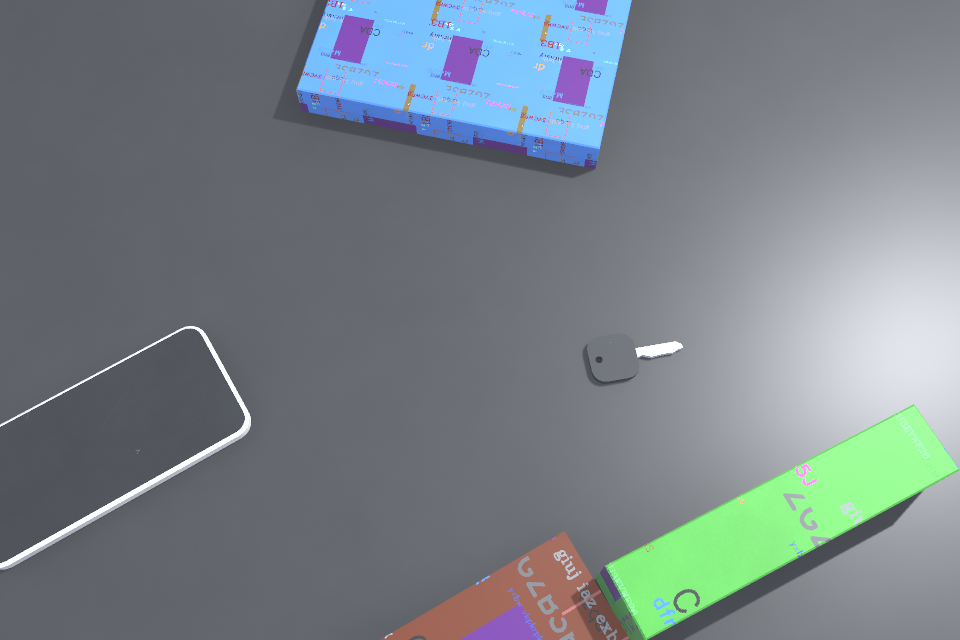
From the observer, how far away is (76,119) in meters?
0.611

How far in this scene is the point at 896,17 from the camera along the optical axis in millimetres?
640

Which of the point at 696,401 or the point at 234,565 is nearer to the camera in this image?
the point at 234,565

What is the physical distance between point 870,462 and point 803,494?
38mm

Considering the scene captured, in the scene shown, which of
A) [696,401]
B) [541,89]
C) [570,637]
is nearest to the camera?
[570,637]

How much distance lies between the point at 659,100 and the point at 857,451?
0.812ft

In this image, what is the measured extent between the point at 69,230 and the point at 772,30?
447 millimetres

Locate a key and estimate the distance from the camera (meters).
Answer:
(621,357), 0.548 meters

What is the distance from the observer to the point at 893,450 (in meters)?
0.488

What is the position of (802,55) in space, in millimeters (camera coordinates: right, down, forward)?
(202, -166, 628)

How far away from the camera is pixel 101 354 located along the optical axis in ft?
1.814

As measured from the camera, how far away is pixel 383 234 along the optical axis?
58.1 cm

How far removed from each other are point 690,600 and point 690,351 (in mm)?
146

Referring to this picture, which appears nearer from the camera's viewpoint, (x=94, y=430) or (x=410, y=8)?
(x=94, y=430)

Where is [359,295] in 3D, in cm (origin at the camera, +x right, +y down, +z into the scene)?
(-6.8, -1.4, 56.6)

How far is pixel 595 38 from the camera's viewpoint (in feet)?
1.985

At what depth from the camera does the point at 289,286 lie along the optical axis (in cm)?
56.8

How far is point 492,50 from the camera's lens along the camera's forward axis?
602mm
